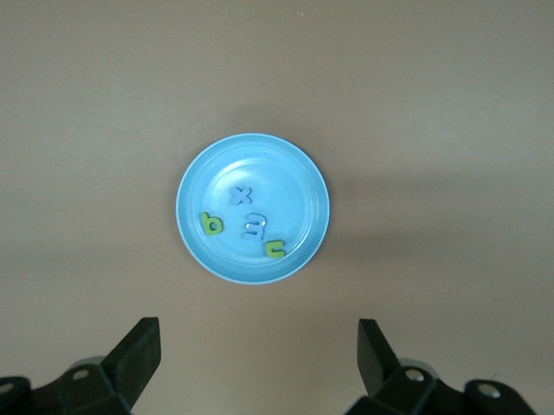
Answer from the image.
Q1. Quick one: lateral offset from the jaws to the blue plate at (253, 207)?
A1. 1.0 inches to the left, approximately.

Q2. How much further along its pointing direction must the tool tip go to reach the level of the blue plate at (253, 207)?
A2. That'd be 11.8 inches.

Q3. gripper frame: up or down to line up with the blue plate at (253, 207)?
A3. Shift up.

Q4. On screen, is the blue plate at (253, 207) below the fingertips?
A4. No.

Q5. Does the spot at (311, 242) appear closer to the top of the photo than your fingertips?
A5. Yes.

